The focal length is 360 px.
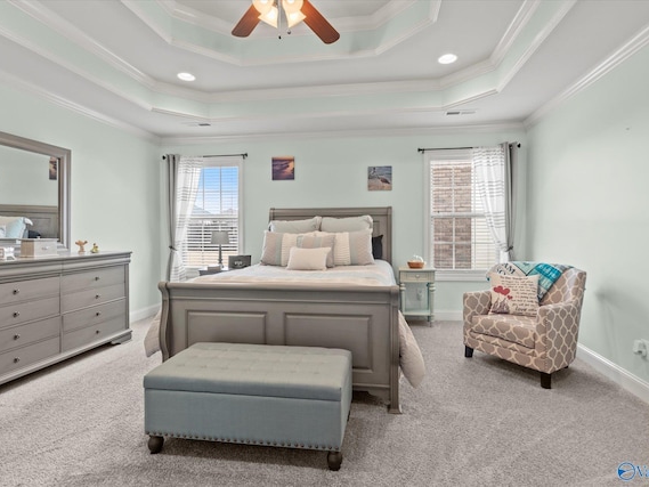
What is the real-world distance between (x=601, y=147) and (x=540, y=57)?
894mm

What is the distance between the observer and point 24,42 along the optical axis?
8.29ft

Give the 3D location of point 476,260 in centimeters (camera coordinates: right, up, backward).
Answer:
(198, -22, -468)

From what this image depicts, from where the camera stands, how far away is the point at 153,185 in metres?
5.02

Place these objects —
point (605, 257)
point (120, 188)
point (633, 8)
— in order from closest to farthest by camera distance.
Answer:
point (633, 8), point (605, 257), point (120, 188)

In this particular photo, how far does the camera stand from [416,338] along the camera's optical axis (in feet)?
12.7

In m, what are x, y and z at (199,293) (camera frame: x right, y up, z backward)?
(-0.86, -0.34, -2.43)

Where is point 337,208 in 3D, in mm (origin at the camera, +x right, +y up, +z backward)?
(168, 479, -4838)

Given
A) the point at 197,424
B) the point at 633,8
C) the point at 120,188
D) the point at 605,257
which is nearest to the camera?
the point at 197,424

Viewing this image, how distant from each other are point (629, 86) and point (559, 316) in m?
1.75

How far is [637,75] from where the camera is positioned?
253 cm

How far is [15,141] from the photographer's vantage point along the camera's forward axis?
10.2 feet

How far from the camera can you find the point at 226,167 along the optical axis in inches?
200

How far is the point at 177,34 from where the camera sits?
122 inches

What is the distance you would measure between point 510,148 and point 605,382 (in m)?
2.82

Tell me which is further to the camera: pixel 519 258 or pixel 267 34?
pixel 519 258

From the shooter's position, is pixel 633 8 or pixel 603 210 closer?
pixel 633 8

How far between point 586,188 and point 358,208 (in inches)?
97.0

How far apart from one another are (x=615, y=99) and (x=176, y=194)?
4917mm

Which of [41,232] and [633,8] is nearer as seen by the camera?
[633,8]

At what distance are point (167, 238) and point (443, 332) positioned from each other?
13.0 feet

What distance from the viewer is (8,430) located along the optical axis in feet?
6.75

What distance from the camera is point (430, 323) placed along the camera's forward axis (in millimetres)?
4370
